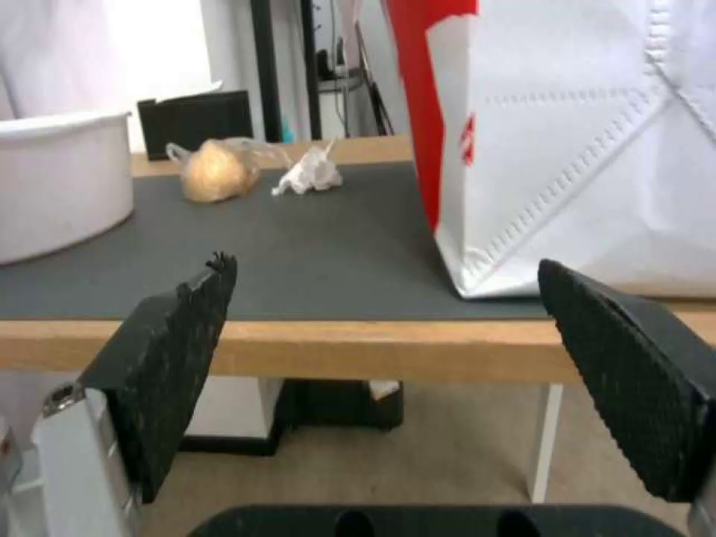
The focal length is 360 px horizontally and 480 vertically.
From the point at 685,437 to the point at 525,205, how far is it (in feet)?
0.543

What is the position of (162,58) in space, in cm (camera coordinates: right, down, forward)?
(-46.6, -36.8, 86.3)

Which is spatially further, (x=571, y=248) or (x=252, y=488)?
(x=252, y=488)

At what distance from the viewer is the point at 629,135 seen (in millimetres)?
199

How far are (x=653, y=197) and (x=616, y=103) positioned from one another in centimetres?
4.5

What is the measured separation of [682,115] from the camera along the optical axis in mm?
192

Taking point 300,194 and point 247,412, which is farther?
point 247,412

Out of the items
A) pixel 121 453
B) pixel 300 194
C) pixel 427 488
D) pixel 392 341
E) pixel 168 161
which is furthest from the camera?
pixel 427 488

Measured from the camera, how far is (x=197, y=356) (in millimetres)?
99

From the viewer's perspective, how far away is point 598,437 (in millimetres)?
1205

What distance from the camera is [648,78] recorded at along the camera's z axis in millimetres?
192

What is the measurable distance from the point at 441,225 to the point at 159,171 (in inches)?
24.64

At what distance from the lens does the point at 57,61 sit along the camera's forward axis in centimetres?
90.0

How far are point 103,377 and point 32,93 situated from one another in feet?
3.960

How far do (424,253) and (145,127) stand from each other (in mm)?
732

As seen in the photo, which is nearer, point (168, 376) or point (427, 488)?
point (168, 376)

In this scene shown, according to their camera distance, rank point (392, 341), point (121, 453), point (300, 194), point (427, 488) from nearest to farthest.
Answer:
point (121, 453)
point (392, 341)
point (300, 194)
point (427, 488)

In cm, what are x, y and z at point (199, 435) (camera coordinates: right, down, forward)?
(-54.3, 43.5, 124.1)

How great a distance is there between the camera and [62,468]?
0.204 feet

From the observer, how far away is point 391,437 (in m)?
1.240

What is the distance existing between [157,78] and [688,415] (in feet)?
3.407

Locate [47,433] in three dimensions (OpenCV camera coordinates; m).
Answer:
(-0.056, 0.023, 0.066)

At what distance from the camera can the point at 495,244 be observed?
0.762 ft
